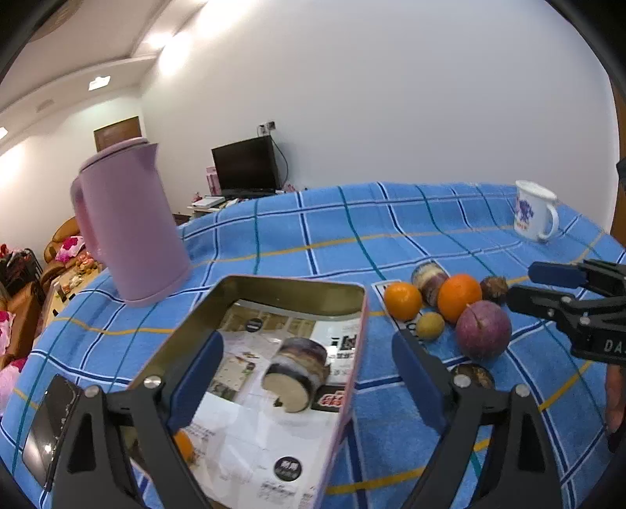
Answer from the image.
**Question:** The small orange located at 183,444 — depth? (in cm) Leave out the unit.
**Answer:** 11.4

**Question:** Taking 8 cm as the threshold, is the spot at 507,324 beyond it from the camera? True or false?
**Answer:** true

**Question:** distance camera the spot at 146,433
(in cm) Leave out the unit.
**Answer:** 4.2

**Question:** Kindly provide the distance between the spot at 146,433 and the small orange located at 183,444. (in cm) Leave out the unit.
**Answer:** 11.3

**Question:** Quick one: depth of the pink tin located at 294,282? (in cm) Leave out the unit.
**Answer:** 22.0

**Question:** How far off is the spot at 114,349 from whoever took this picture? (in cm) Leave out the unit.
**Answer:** 21.1

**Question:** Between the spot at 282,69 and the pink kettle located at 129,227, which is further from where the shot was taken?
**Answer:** spot at 282,69

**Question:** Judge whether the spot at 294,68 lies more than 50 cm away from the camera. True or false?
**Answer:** true

